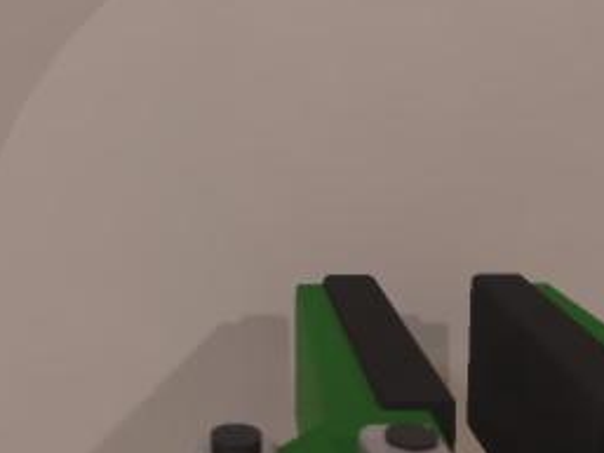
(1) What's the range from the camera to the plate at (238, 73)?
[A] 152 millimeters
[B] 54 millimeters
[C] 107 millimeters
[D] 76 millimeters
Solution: A
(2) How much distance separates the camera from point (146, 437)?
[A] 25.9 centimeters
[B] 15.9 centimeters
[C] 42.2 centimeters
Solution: B
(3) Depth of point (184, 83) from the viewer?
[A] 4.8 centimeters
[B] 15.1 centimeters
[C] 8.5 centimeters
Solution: B
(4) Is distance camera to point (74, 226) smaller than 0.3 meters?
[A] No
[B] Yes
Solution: B
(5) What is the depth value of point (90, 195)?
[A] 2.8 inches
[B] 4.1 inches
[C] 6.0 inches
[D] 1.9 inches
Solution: C
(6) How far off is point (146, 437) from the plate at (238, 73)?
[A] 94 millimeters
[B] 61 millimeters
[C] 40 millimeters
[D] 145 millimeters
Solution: B
